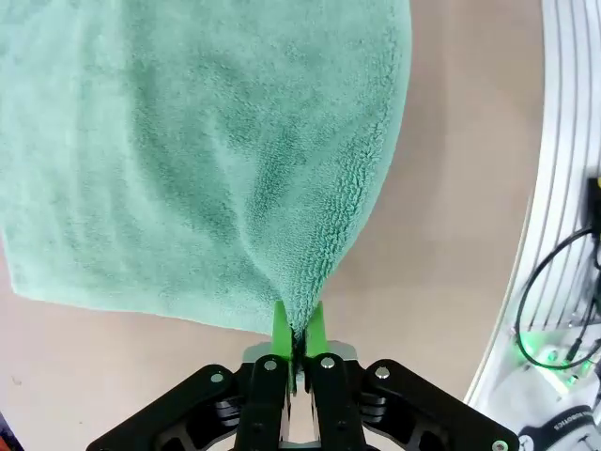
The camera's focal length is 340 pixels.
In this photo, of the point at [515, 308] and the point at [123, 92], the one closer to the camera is the point at [123, 92].
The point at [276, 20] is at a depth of 16.2 centimeters.
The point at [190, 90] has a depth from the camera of 17.8 centimeters.
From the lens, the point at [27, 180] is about 20.1 centimeters away.
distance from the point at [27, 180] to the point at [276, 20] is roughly 21.5 centimeters
